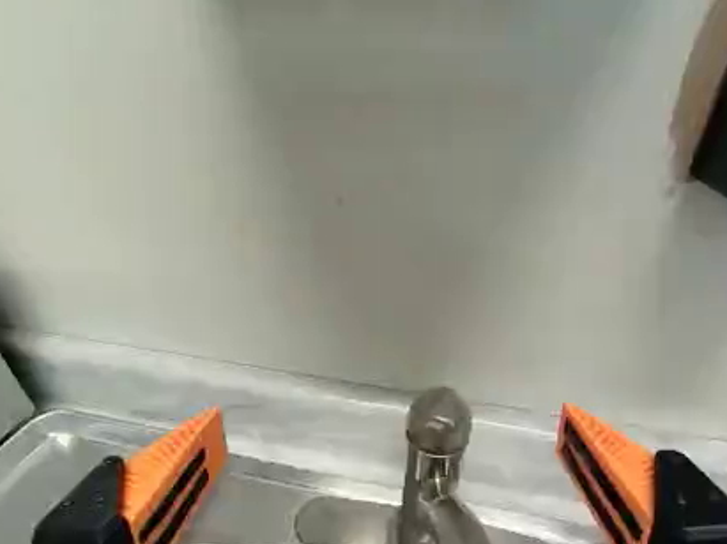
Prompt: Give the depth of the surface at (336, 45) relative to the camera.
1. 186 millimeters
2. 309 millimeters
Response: 2

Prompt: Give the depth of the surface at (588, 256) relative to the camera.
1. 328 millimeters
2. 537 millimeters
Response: 1

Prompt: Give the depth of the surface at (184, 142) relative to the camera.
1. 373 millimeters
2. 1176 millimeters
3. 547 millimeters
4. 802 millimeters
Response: 1

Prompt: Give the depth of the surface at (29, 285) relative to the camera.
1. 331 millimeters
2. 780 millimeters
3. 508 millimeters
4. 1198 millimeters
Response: 3

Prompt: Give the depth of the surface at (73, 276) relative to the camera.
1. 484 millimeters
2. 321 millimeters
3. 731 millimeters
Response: 1

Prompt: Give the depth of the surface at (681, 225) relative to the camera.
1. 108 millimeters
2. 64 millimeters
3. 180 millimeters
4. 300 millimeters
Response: 4

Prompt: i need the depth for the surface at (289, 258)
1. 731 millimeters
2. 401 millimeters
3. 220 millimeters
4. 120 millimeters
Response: 2

